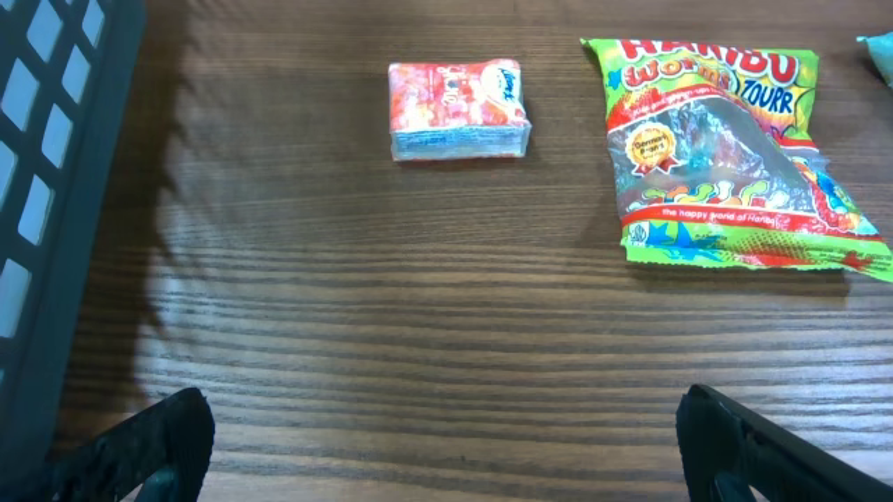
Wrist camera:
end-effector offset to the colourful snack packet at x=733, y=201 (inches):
right by 5, up by 0, forward by 5
